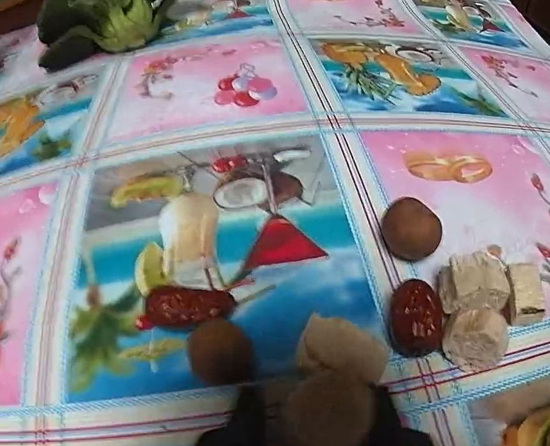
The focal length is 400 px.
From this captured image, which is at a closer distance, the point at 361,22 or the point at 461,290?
the point at 461,290

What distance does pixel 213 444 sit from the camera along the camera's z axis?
8.3cm

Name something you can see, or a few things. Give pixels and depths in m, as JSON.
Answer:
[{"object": "beige round chunk", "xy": [331, 411], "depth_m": 0.092}, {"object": "green vegetable", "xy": [106, 11], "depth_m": 0.265}]

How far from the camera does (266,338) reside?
0.132 meters

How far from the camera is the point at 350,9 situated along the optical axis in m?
0.357

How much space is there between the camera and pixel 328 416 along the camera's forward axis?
0.092 meters

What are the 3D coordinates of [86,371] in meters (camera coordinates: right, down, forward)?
(-0.070, 0.050, 0.124)

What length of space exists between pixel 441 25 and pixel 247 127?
0.279 metres

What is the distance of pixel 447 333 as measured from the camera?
0.117 m

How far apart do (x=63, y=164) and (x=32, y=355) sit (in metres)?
0.116

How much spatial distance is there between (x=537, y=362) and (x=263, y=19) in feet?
1.135

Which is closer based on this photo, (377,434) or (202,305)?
(377,434)

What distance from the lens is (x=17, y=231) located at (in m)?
0.172

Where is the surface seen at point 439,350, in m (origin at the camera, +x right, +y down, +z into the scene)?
(0.058, 0.044, 0.126)

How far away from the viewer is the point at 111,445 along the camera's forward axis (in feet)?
0.349

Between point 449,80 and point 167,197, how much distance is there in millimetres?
217

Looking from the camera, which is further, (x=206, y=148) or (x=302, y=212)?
(x=206, y=148)

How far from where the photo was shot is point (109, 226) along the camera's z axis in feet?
0.555
